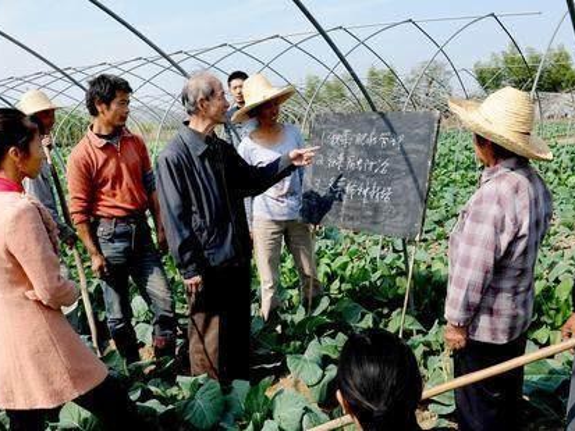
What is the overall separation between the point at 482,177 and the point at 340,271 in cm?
287

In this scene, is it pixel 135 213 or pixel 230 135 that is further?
pixel 230 135

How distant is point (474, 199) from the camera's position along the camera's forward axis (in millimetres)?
2277

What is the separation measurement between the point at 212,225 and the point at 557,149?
13613mm

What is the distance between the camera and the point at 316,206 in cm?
411

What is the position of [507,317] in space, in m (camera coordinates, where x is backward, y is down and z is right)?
(-2.36, 0.40, 0.85)

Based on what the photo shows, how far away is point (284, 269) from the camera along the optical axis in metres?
5.29

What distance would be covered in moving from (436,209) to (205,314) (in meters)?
6.09

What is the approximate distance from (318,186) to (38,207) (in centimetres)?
224

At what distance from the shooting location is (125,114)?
140 inches

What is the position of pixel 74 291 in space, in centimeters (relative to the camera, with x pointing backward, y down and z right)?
(-232, 30, -83)

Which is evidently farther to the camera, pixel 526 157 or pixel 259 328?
pixel 259 328

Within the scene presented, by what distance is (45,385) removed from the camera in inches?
91.1

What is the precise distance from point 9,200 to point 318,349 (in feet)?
7.09

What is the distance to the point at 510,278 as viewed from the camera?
7.65 feet

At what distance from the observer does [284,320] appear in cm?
434

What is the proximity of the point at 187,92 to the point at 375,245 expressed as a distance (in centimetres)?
345

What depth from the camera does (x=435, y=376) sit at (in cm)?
349

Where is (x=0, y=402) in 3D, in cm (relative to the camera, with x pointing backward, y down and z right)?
(-233, 73, -113)

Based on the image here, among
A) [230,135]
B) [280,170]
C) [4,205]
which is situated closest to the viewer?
[4,205]

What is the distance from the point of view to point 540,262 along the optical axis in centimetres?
528

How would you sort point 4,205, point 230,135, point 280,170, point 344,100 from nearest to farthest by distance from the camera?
point 4,205 < point 280,170 < point 230,135 < point 344,100

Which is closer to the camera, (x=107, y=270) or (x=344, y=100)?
(x=107, y=270)
